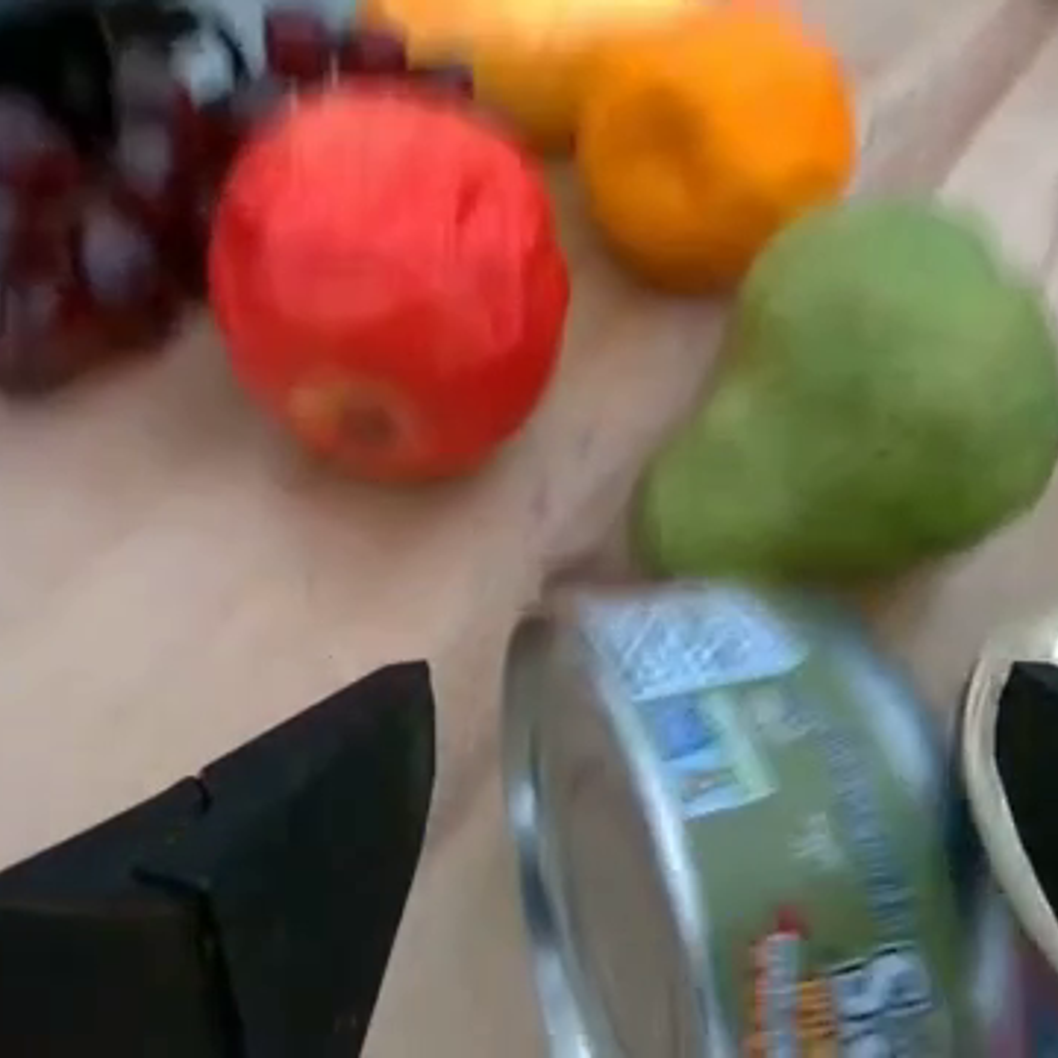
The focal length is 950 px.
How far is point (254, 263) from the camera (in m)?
0.17
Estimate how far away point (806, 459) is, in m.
0.18
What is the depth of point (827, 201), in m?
0.25
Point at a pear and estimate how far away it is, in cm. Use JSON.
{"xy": [865, 451], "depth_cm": 17.6}
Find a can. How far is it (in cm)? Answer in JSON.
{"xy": [727, 774], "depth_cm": 11.8}
